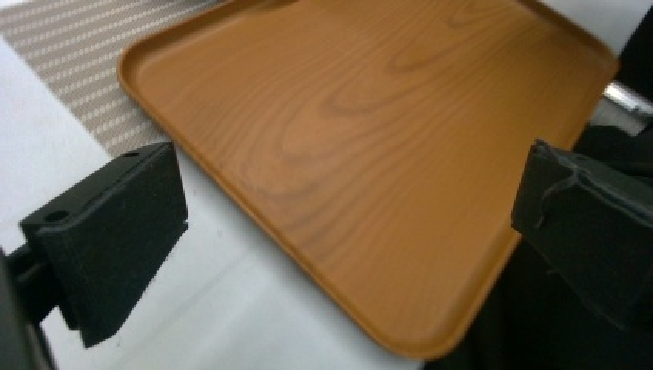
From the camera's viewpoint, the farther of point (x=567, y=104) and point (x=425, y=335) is point (x=567, y=104).
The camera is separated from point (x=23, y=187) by 7 in.
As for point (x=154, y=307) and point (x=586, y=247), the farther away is point (x=154, y=307).
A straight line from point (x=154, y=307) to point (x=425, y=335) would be 5 in long.
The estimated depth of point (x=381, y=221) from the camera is 8 in.
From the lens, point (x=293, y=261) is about 7 in away.
